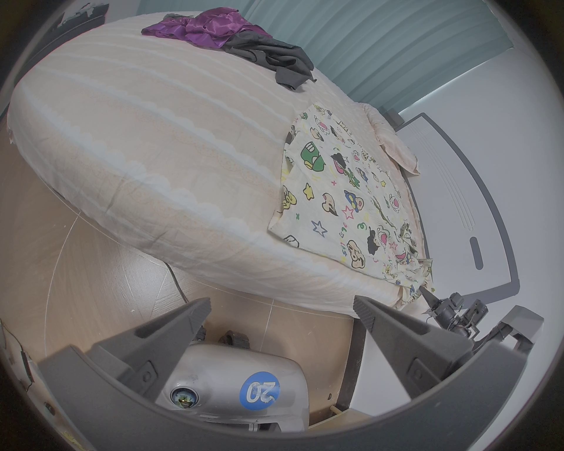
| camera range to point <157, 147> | 11.3cm |
